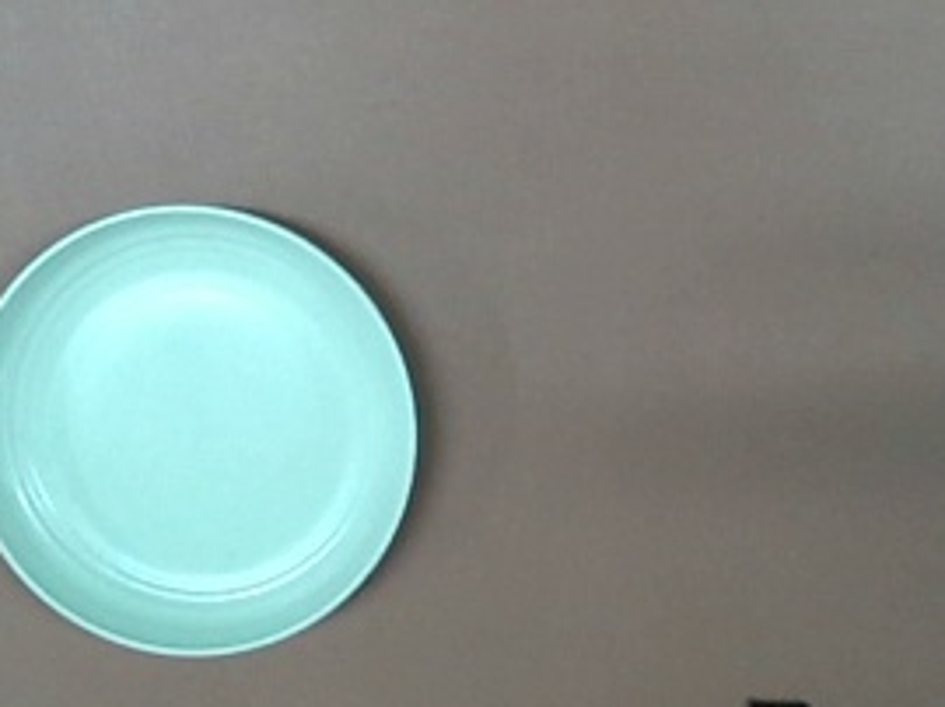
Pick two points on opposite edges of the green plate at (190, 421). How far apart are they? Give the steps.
True span ~ 19.6 cm
Opposite edges: (189, 208), (189, 652)
Span in the image = 652 - 208 = 444 px
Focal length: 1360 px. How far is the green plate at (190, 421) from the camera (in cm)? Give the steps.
Distance from the camera = focal length * true span / span in the image = 1360 * 19.6 / 444 = 60.0 cm
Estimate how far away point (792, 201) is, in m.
0.591
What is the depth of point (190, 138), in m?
0.600
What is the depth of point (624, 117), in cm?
59.0
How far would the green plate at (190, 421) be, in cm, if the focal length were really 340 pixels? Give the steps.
Distance from the camera = focal length * true span / span in the image = 340 * 19.6 / 444 = 15.0 cm
